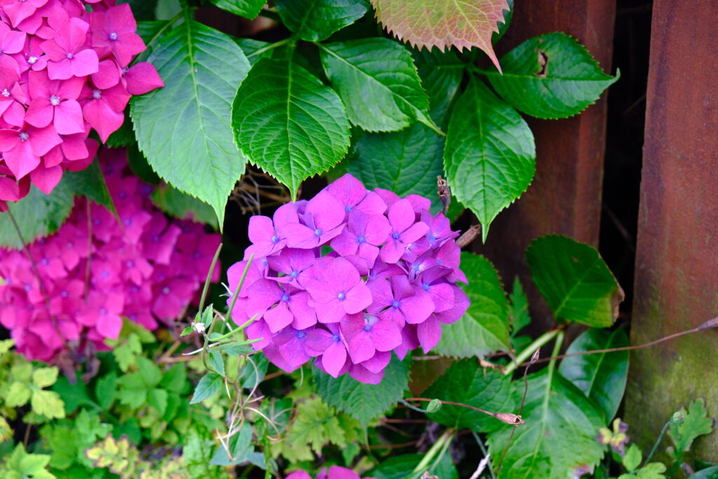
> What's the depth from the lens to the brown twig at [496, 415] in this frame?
56.5cm
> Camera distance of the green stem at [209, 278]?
52.1cm
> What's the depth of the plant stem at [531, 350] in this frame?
68.3cm
